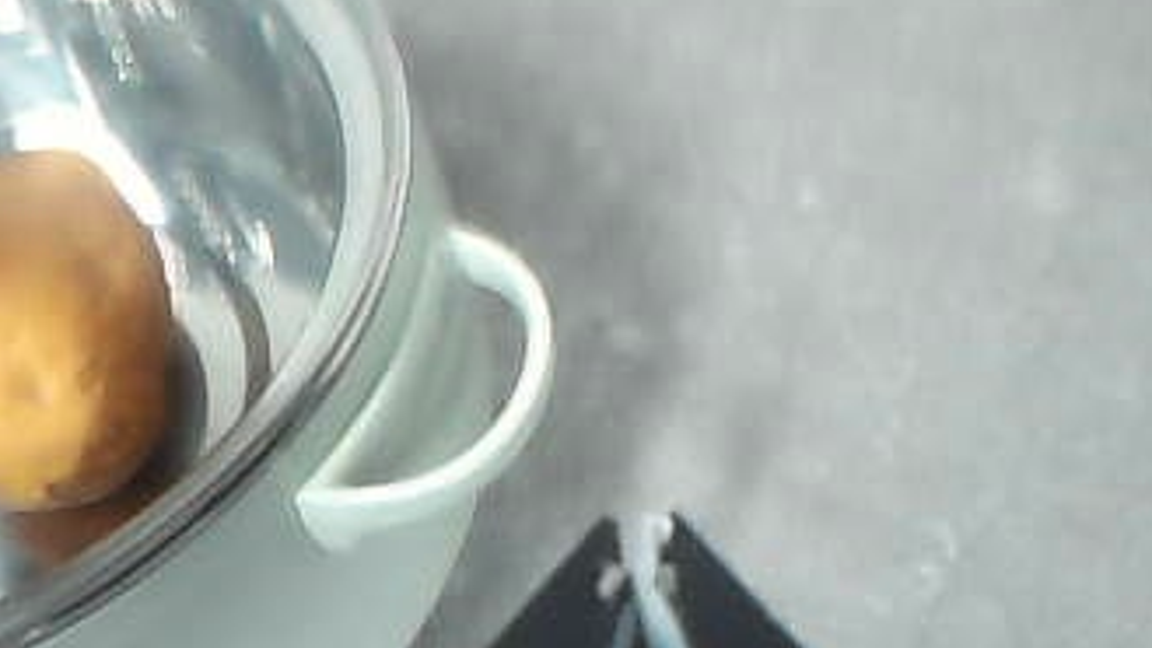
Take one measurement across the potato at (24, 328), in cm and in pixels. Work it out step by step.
True size ≈ 8.7 cm
Endpoints: (24, 155), (24, 509)
Apparent size = 509 − 155 = 354 px
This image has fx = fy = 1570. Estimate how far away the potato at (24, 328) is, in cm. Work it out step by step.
Distance = focal length × true size / apparent size = 1570 × 8.7 / 354 = 38.6 cm
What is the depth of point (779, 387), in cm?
46.1
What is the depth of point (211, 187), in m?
0.445
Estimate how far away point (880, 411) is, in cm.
45.4
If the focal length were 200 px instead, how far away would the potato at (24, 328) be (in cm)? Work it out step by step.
Distance = focal length × true size / apparent size = 200 × 8.7 / 354 = 4.9 cm
